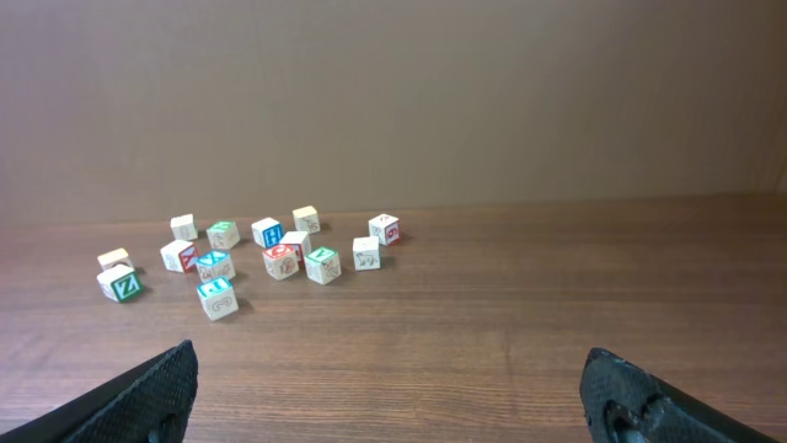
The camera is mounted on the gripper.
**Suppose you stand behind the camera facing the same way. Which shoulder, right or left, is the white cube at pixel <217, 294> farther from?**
Right

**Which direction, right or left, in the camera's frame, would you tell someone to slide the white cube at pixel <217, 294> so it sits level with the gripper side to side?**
Right

